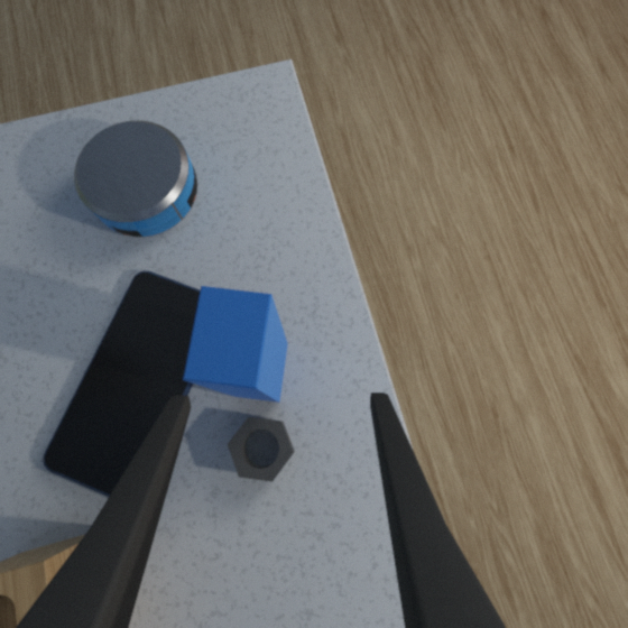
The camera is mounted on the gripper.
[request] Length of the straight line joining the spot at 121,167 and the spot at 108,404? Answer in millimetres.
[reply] 172
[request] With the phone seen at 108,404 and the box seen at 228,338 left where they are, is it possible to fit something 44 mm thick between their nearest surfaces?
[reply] no
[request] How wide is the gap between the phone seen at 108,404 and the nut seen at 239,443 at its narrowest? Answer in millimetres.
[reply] 43
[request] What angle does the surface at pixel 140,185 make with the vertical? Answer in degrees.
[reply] 90
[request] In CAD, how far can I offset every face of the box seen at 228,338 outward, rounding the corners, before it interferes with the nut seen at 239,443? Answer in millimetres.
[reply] 13
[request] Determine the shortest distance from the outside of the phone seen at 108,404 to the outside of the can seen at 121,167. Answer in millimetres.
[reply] 29
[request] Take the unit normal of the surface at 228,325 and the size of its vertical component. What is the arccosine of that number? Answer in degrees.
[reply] 0
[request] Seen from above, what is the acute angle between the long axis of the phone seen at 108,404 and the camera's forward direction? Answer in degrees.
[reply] 21
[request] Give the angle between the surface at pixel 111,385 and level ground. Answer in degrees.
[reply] 0
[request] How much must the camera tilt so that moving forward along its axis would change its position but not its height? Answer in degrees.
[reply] 76
